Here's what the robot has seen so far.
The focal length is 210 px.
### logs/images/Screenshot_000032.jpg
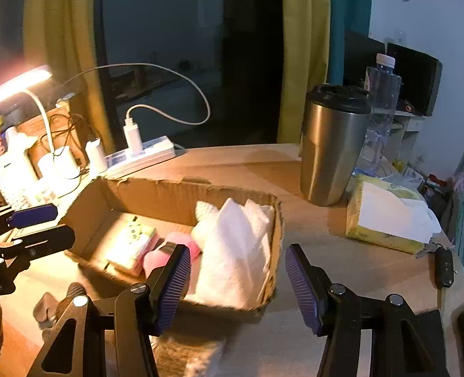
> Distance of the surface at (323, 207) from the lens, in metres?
0.294 m.
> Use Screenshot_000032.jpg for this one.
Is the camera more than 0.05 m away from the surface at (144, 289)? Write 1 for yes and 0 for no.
1
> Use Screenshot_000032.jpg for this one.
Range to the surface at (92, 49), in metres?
0.340 m.
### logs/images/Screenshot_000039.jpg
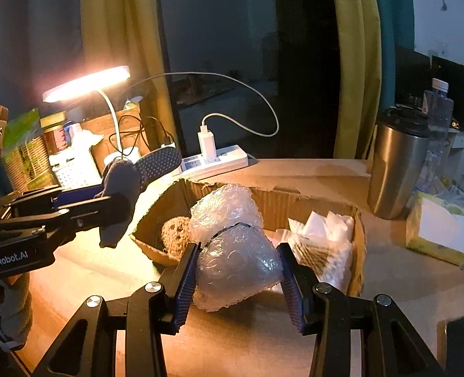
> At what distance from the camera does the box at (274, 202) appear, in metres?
0.267 m.
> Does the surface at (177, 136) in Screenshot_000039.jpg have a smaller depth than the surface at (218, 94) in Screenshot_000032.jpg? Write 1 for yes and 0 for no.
1
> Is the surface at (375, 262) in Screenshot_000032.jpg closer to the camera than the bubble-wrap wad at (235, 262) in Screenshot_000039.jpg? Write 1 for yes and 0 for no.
0
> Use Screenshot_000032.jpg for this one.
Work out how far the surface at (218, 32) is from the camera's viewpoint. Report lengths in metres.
0.625 m.
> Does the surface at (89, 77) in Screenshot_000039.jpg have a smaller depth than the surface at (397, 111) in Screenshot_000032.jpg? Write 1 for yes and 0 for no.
1
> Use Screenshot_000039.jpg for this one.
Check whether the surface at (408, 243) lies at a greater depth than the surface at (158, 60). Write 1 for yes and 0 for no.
0
